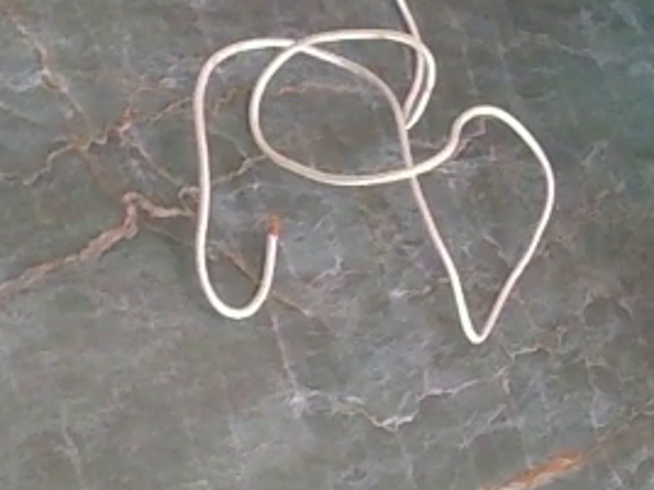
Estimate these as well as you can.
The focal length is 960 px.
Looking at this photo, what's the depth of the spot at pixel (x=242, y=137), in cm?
22.1

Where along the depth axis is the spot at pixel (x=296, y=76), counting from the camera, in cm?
23.4

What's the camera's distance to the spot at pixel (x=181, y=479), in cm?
19.4

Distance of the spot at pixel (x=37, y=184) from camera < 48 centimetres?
Yes

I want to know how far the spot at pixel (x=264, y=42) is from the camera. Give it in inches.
9.1

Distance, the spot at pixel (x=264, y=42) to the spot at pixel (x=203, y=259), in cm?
5.6

